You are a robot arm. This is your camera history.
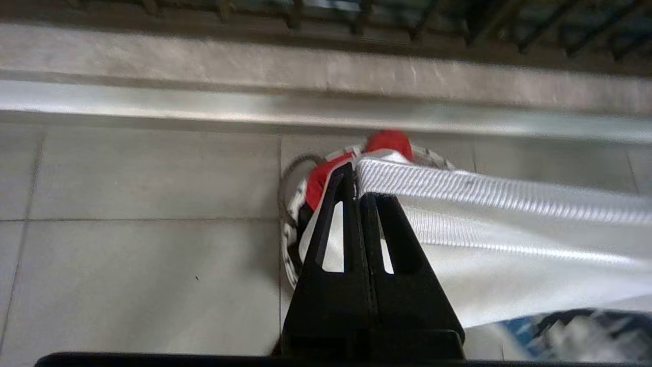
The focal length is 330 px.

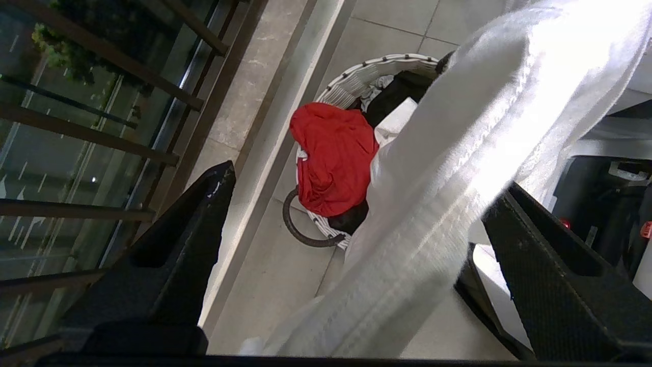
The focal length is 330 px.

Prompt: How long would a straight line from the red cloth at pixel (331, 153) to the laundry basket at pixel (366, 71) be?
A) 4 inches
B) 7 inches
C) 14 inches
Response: B) 7 inches

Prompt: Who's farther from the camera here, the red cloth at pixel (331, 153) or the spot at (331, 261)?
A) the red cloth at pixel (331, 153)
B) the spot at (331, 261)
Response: B) the spot at (331, 261)

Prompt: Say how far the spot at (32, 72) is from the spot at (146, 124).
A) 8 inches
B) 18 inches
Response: A) 8 inches

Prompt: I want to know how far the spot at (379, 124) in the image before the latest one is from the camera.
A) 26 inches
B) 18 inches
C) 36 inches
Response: C) 36 inches

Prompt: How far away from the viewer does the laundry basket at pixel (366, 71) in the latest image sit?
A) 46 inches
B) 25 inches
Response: B) 25 inches

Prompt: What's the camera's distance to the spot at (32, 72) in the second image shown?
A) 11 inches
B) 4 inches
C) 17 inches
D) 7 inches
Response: C) 17 inches

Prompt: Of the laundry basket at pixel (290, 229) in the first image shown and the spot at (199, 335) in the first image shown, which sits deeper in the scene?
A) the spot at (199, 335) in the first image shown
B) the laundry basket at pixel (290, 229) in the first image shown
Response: A) the spot at (199, 335) in the first image shown

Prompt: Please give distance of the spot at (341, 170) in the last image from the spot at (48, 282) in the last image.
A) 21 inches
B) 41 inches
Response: A) 21 inches

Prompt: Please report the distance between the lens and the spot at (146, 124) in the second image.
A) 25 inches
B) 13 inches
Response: A) 25 inches

